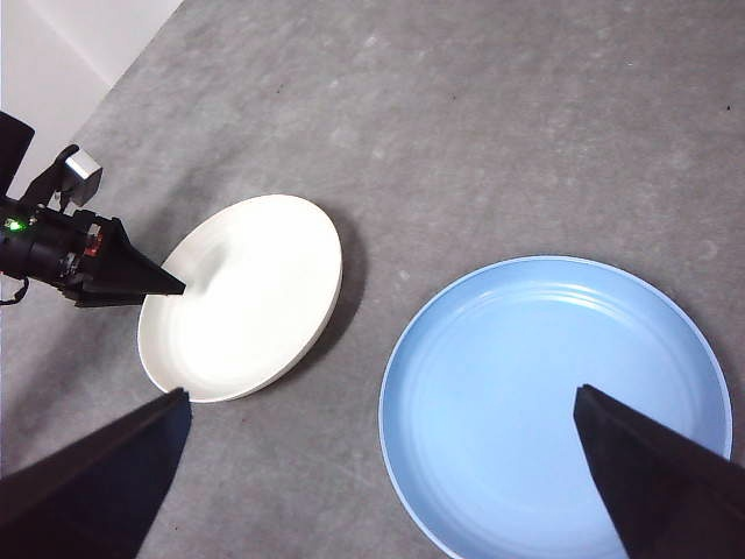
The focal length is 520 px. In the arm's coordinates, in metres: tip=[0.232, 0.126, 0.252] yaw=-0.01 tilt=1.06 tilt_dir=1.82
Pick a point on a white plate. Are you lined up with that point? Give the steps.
White plate: pixel (250, 297)
Spot straight below the gripper: (551, 557)
Gap right in the picture: about -0.214 m
Gap up in the picture: about 0.211 m
Picture right, in the arm's axes = (cos(yaw), sin(yaw)) = (cos(-0.01), sin(-0.01)) = (1.000, -0.010)
Picture up, in the arm's axes = (-sin(yaw), cos(yaw)) = (0.010, 1.000)
Move = gap right * picture right + gap up * picture up = -0.214 * (1.000, -0.010) + 0.211 * (0.010, 1.000) = (-0.212, 0.213) m
Target = tip + move = (0.232, 0.126) + (-0.212, 0.213) = (0.020, 0.339) m
Distance to move = sqrt((-0.212)^2 + 0.213^2) = 0.301 m
Lined up (within 0.02 m)? 0.301 >= 0.02, so no
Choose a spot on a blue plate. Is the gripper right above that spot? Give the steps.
Blue plate: pixel (558, 401)
Spot straight below the gripper: (551, 557)
Gap right in the picture: about 0.021 m
Gap up in the picture: about 0.085 m
Picture right, in the arm's axes = (cos(yaw), sin(yaw)) = (cos(-0.01), sin(-0.01)) = (1.000, -0.010)
Picture up, in the arm's axes = (-sin(yaw), cos(yaw)) = (0.010, 1.000)
Move = gap right * picture right + gap up * picture up = 0.021 * (1.000, -0.010) + 0.085 * (0.010, 1.000) = (0.022, 0.085) m
Target = tip + move = (0.232, 0.126) + (0.022, 0.085) = (0.254, 0.211) m
Distance to move = sqrt(0.022^2 + 0.085^2) = 0.088 m
Lined up (within 0.02 m)? 0.088 >= 0.02, so no
